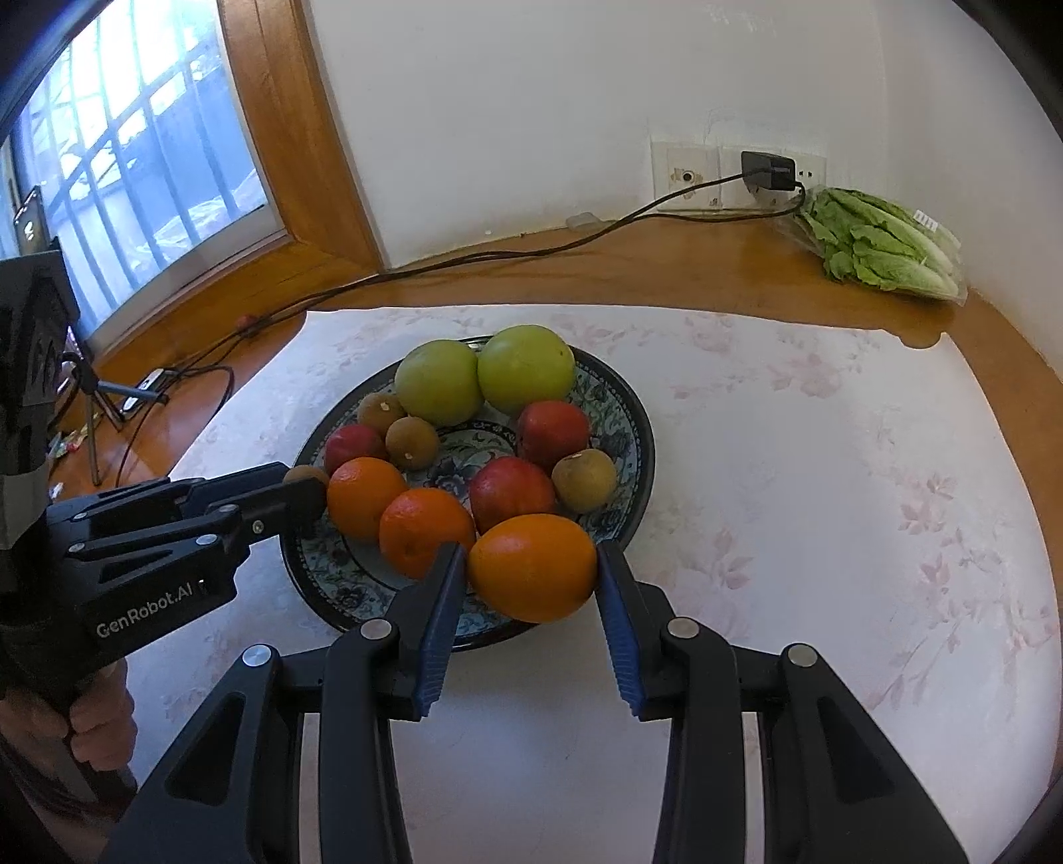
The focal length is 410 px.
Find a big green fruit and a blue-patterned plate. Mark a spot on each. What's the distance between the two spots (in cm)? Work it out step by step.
Big green fruit: at (525, 364), depth ≈ 17.3 cm
Blue-patterned plate: at (345, 577), depth ≈ 15.3 cm
Difference in the image plane ≈ 11.8 cm
Depth difference = 17.3 - 15.3 = 2.0 cm
Straight-line distance = √(difference in the image plane² + depth difference²) = √(11.8² + 2.0²) = 12.0 cm
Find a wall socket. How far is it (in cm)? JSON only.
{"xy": [681, 166], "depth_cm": 37.2}
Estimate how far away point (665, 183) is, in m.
0.39
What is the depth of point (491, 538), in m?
0.11
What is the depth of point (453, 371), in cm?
18.1
